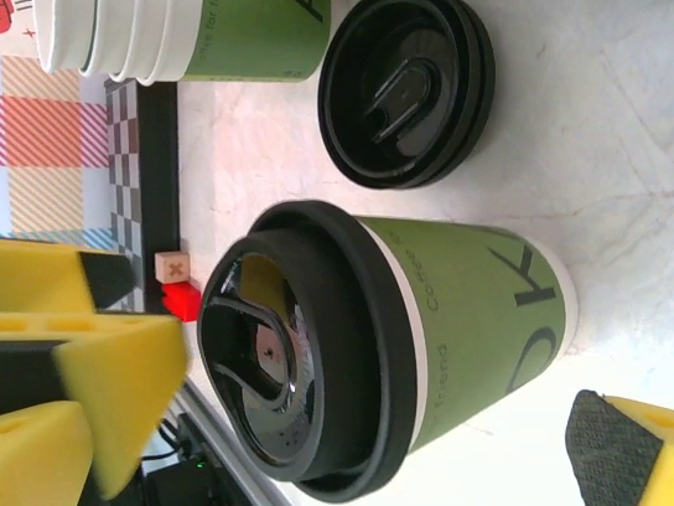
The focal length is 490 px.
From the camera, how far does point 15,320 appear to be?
102 mm

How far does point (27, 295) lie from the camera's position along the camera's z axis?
187 millimetres

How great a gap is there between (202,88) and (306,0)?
0.796ft

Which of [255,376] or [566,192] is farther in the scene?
[566,192]

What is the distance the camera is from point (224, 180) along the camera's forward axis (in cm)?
44.9

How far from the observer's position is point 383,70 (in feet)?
0.79

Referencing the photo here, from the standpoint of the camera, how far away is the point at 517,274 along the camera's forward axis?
0.529ft

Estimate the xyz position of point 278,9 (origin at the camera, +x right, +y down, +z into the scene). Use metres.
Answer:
(-0.031, -0.129, 0.253)

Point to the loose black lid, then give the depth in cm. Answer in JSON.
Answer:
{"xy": [407, 83], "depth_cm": 22.8}

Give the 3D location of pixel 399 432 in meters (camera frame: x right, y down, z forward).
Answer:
(0.015, 0.042, 0.116)

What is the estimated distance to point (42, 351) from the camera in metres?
0.09

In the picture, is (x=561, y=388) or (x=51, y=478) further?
(x=561, y=388)

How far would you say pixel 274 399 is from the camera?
0.459 feet

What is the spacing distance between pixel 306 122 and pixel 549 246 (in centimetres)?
19.1

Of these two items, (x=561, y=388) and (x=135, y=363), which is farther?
(x=561, y=388)

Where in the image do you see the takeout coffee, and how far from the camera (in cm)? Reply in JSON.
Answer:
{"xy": [404, 352], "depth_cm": 11.6}

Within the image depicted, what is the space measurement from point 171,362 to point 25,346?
0.04m

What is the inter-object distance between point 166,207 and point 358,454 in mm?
485

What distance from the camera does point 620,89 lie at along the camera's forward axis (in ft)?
0.56
